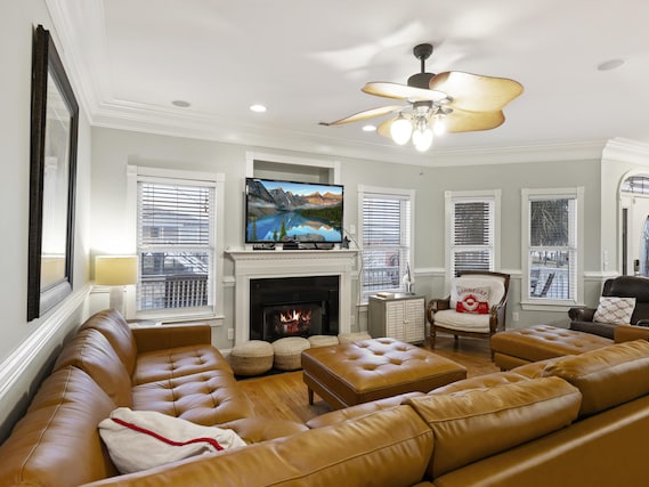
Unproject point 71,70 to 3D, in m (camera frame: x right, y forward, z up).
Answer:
(-1.60, 2.33, 1.09)

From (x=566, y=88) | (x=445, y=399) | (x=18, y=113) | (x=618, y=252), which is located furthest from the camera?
(x=618, y=252)

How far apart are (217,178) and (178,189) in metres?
0.41

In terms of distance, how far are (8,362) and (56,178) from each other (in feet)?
3.53

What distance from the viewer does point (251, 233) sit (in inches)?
159

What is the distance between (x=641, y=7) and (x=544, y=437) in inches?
91.6

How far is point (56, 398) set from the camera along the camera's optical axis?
3.88 ft

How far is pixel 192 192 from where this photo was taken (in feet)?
12.7

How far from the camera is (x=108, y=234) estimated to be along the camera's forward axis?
3480 mm

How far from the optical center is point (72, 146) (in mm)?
2370

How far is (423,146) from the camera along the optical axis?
2.42m

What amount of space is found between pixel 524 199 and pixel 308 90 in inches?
135

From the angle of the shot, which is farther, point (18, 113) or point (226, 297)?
point (226, 297)

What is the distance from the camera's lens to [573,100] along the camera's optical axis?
3311 millimetres

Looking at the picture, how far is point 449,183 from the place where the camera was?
17.0 feet

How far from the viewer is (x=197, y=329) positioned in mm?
3027

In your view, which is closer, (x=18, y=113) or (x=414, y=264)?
(x=18, y=113)

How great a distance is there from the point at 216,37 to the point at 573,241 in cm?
485

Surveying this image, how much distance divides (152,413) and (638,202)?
6.41 meters

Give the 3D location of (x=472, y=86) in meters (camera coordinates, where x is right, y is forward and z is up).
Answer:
(0.79, 1.94, 0.84)

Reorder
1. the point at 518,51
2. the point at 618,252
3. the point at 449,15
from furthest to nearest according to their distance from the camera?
the point at 618,252, the point at 518,51, the point at 449,15

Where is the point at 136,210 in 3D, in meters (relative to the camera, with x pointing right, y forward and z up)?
(-1.83, 3.59, 0.32)
